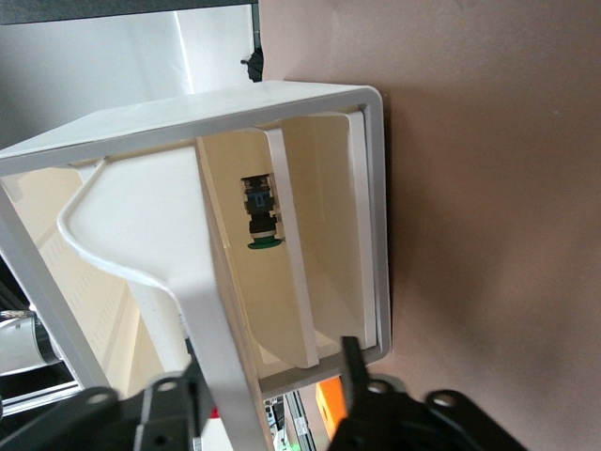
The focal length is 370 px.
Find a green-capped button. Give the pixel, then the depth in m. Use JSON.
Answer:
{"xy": [259, 217], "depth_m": 0.393}

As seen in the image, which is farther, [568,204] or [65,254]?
[65,254]

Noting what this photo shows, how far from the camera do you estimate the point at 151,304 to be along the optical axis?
30.0 centimetres

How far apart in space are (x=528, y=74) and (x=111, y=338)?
0.410 m

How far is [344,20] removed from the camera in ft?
1.084

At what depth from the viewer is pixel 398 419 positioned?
0.107 metres

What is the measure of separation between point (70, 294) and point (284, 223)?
0.632ft

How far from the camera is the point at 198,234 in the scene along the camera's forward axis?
0.124 m

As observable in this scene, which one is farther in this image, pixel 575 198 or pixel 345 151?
pixel 345 151

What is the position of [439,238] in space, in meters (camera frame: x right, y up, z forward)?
(0.098, -0.006, 0.262)

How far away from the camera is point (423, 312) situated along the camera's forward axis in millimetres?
310

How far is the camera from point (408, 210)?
29.6 cm

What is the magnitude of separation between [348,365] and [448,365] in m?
0.193

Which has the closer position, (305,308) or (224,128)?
(224,128)

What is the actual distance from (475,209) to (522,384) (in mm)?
106

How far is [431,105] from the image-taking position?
0.780 ft

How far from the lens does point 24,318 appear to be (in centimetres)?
53.5

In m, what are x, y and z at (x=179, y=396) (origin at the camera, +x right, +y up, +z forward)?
(-0.038, -0.051, 0.111)
